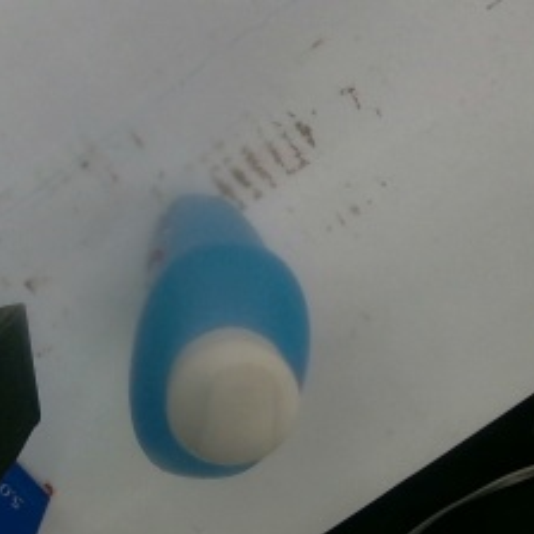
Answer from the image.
Would a 1cm slot accommodate the cap widthwise? Answer yes or no. no
I want to know how far the cap is from the camera. Measure in cm. Digits only. 11.5
